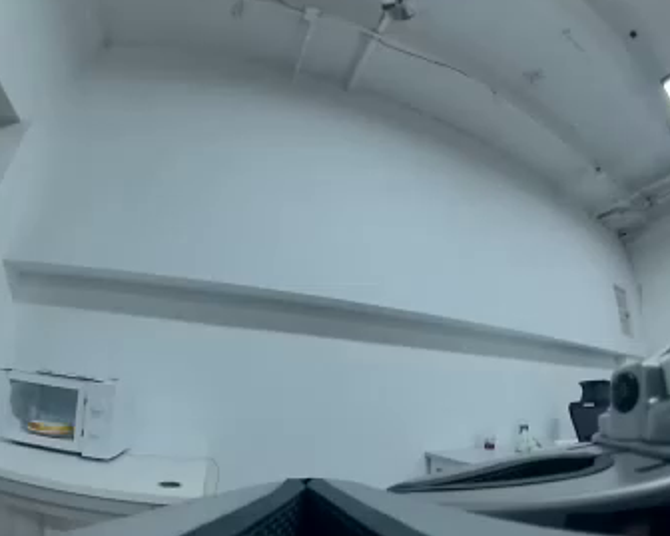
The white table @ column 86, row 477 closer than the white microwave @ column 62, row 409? Yes.
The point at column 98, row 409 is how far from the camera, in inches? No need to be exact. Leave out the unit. 28
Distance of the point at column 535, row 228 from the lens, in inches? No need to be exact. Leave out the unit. 93
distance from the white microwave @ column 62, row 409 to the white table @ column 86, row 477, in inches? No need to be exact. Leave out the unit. 22
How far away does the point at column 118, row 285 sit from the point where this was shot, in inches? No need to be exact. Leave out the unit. 48
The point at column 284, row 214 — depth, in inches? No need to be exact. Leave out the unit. 59
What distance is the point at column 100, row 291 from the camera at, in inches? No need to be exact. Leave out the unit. 47
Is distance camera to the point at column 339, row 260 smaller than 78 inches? Yes.
